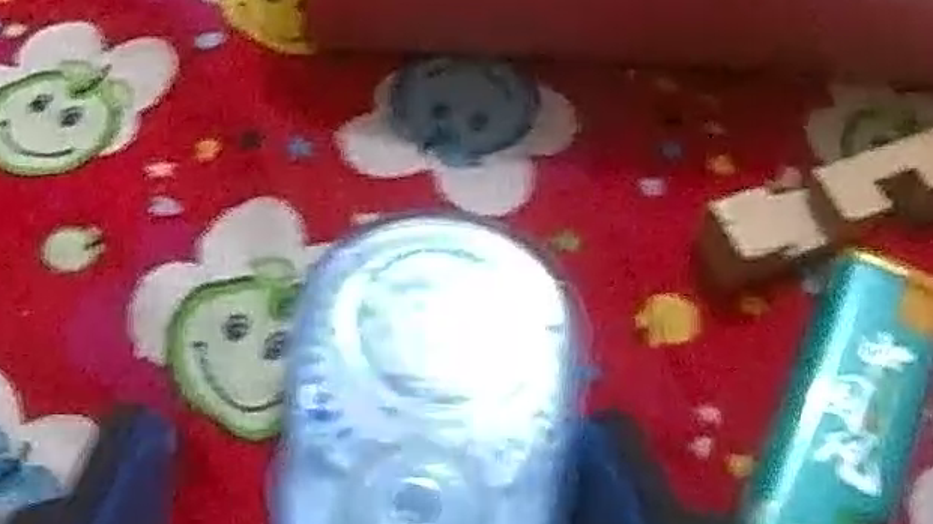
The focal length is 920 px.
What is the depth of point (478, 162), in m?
0.15
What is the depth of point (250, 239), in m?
0.14
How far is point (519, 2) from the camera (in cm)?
15.5
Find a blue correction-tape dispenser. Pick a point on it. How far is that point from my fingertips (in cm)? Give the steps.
Where the fingertips would meet: at (361, 430), depth ≈ 13.1 cm
Blue correction-tape dispenser: at (439, 355), depth ≈ 11.8 cm
Ahead = object depth - fingertip depth = 11.8 - 13.1 = -1.3 cm
Right of the fingertips ≈ 1.0 cm
Down from the fingertips ≈ -1.4 cm
Distance = sqrt(ahead^2 + right^2 + down^2) = sqrt((-1.3)^2 + 1.0^2 + (-1.4)^2) = 2.2 cm
